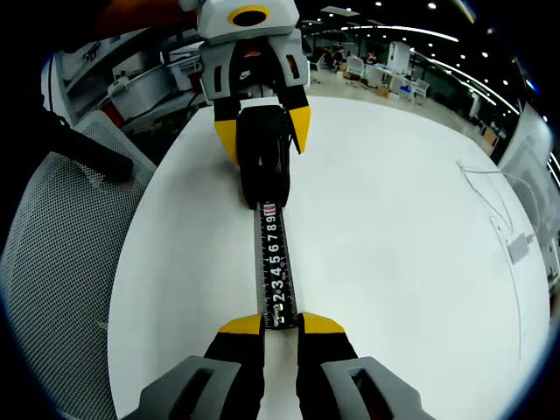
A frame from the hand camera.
The surface at (154, 98) lies at roughly 80.0 cm from the camera.
Looking through the camera, the surface at (142, 111) is about 76.7 cm away.
From the lens, the surface at (308, 276) is about 14.2 cm away.
The distance from the surface at (150, 171) to the surface at (142, 111) is 105.6 cm.
The range from the camera to the surface at (263, 282) is 13.1 cm.
